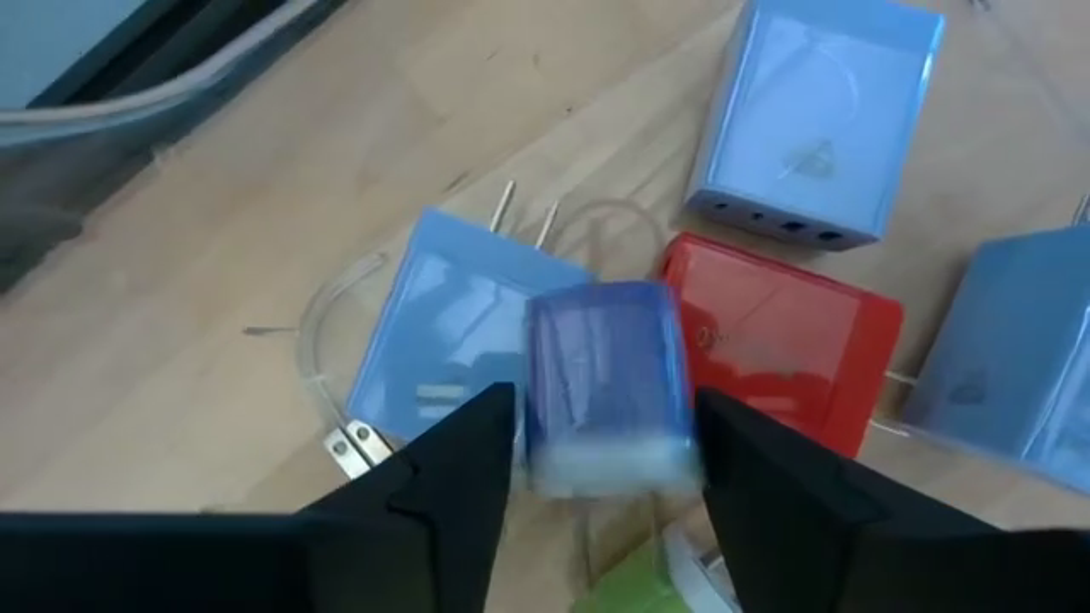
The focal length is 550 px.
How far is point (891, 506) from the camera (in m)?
0.061
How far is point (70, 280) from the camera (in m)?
0.166
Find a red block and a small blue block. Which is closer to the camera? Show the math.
Red block: pixel (784, 341), depth: about 12.9 cm
Small blue block: pixel (607, 390), depth: about 9.8 cm
Depths: 9.8 < 12.9
Answer: small blue block
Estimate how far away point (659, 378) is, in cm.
9.8
